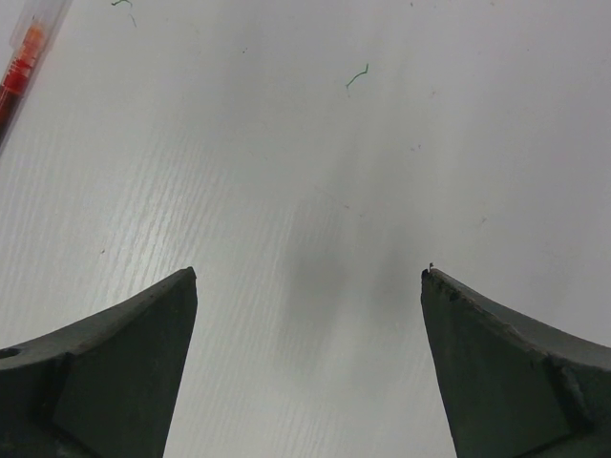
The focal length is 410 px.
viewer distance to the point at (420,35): 22.4 cm
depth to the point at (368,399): 23.1 cm
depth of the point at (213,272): 22.9 cm
